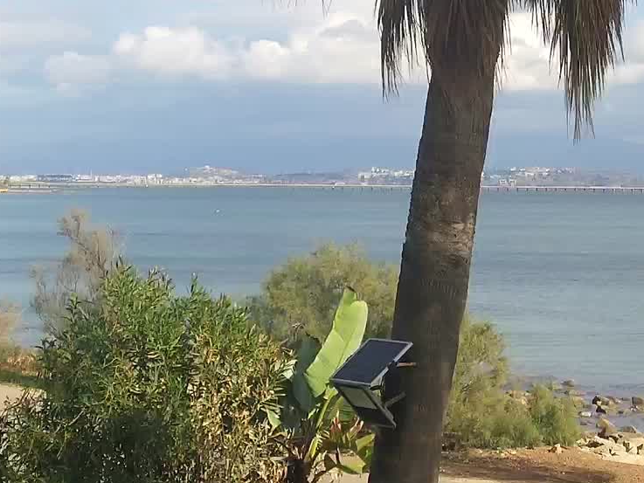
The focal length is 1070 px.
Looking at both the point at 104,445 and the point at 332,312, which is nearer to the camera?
the point at 104,445

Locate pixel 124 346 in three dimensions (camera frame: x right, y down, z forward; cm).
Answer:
(-124, 66, 676)

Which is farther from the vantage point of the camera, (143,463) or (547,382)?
(547,382)

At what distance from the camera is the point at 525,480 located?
1536 centimetres

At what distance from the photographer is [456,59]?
583 cm

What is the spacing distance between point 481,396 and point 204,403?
513 inches

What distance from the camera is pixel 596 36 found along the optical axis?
20.1ft

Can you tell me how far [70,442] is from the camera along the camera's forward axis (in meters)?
6.48

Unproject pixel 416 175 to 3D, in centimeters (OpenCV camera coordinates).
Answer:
(53, -37, 603)

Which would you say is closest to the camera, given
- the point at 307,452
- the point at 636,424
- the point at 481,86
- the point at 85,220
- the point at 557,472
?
the point at 481,86

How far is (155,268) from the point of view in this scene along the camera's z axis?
7.46 metres

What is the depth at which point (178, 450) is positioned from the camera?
6.79 metres

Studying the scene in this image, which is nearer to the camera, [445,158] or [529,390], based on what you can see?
[445,158]

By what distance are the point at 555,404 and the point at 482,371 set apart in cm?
176

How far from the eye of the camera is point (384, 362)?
560 centimetres

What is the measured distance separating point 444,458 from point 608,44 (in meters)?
12.6

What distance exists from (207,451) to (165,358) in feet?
2.29

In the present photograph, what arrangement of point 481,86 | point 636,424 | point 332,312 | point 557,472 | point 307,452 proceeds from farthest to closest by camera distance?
point 636,424, point 332,312, point 557,472, point 307,452, point 481,86

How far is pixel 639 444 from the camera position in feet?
72.7

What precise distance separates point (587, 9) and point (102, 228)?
30661mm

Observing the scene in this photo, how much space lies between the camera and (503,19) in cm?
586

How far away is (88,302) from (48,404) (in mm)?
776

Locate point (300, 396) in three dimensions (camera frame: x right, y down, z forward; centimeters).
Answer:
(-17, 124, 856)
